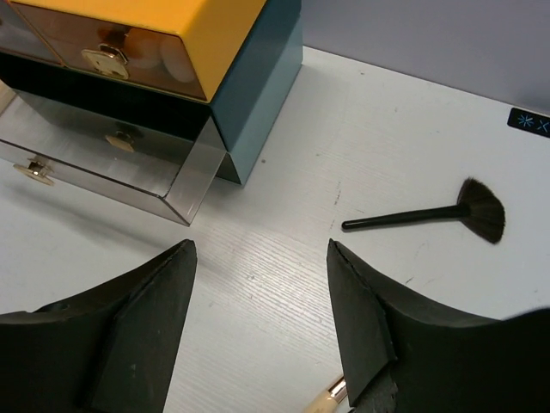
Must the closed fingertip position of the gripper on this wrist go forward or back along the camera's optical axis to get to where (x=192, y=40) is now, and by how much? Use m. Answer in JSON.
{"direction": "forward", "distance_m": 0.093}

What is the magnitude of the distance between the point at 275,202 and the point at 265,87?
0.140 meters

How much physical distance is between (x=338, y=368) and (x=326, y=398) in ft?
0.108

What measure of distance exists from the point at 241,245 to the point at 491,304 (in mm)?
285

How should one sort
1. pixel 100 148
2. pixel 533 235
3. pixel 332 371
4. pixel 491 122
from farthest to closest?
pixel 100 148
pixel 491 122
pixel 533 235
pixel 332 371

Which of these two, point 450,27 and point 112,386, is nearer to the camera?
point 112,386

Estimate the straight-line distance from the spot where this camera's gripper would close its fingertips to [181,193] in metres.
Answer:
0.170

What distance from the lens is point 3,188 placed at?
1.577 feet

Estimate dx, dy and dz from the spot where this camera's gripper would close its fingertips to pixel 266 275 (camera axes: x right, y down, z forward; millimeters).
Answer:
(-3, 58, 243)

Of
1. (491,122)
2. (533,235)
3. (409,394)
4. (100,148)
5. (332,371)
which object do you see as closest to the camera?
(409,394)

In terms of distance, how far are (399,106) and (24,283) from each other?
1.792 feet

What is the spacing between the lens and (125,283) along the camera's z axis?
9.4 centimetres

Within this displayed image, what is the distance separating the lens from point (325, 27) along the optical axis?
0.489 m

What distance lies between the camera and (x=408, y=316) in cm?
7.0

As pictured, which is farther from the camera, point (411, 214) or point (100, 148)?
point (100, 148)

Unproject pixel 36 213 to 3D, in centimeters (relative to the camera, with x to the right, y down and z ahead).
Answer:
(-32.8, 0.3, 45.8)

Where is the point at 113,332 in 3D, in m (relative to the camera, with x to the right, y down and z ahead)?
(-0.036, 0.027, 0.074)

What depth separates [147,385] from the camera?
9.4cm

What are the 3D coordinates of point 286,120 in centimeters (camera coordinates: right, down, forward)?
(1.6, -12.9, 47.9)

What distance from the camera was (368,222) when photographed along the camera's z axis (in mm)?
399

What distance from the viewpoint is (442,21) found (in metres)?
0.406

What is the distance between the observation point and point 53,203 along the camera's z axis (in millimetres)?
462

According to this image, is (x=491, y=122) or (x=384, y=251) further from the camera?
(x=491, y=122)

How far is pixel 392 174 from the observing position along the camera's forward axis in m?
0.429

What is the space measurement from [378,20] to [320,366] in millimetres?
433

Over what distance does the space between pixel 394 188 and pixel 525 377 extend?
40.5 centimetres

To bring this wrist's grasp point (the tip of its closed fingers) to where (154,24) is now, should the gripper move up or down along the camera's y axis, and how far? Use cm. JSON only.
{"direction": "up", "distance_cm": 14.7}
